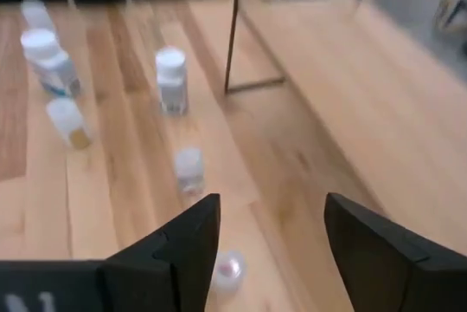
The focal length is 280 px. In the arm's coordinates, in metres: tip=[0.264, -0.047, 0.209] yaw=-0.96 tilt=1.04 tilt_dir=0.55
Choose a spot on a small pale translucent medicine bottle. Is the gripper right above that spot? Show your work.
Small pale translucent medicine bottle: pixel (47, 57)
Spot straight below the gripper: below the picture
Offset right in the picture ~ -0.257 m
Offset up in the picture ~ 0.273 m
Picture right, in the arm's axes = (cos(yaw), sin(yaw)) = (cos(-0.96), sin(-0.96)) = (0.574, -0.819)
Picture up, in the arm's axes = (-sin(yaw), cos(yaw)) = (0.819, 0.574)
Move = offset right * picture right + offset up * picture up = -0.257 * (0.574, -0.819) + 0.273 * (0.819, 0.574) = (0.076, 0.367) m
Target = tip + move = (0.264, -0.047) + (0.076, 0.367) = (0.340, 0.320) m
Length of the move = sqrt(0.076**2 + 0.367**2) = 0.375 m
Lined up (within 0.02 m)? 0.375 >= 0.02, so no
